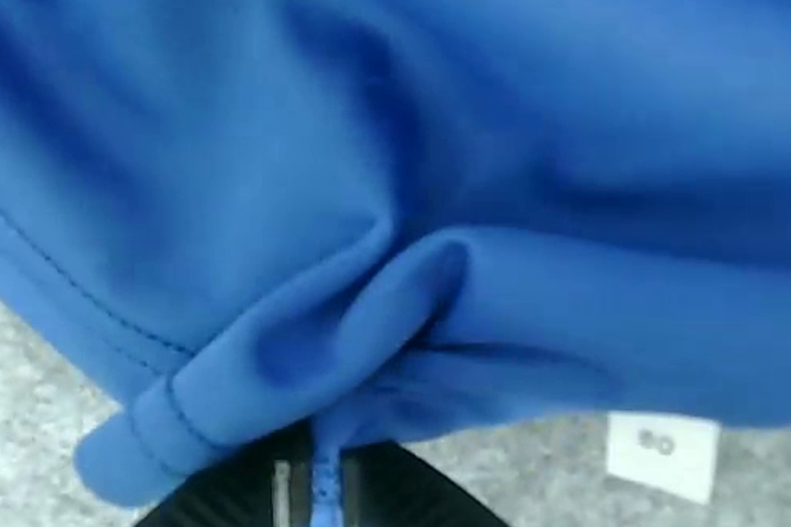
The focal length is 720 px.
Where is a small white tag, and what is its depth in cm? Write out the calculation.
Location: (660, 452)
Edges: (606, 447), (717, 464)
Size in the image = sqrt((717 - 606)**2 + (464 - 447)**2) = 112 px
Actual size ~ 1.9 cm
Depth = focal length * actual size / size in the image = 720 * 1.9 / 112 = 12.2 cm
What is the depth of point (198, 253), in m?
0.110
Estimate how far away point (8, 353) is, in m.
0.121
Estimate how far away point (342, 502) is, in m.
0.118
